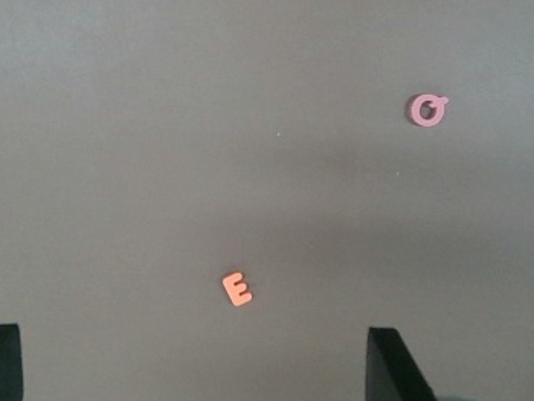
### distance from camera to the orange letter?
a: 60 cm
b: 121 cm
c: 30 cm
a

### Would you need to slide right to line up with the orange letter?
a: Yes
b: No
a

